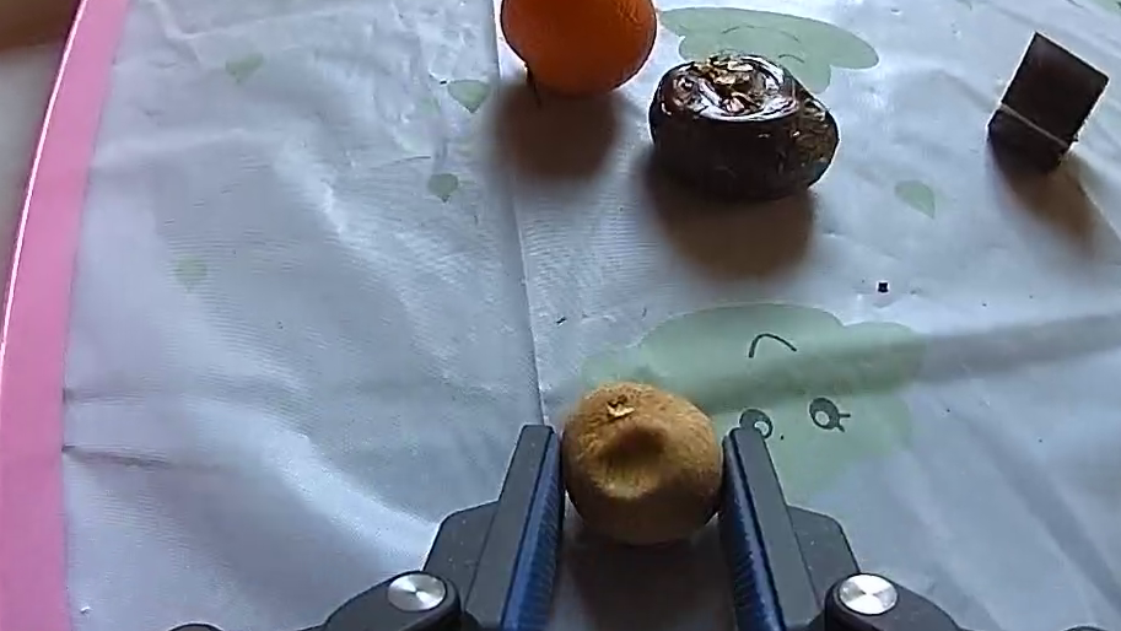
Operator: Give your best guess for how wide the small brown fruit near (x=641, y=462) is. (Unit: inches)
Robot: About 0.9 inches
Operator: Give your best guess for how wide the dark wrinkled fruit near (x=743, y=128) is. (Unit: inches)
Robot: About 1.7 inches
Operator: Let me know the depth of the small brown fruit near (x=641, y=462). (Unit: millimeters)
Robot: About 107 millimeters
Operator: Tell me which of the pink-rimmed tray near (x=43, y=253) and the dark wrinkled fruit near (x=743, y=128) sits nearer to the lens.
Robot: The pink-rimmed tray
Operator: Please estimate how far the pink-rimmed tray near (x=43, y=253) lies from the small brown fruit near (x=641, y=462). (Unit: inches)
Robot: About 4.5 inches
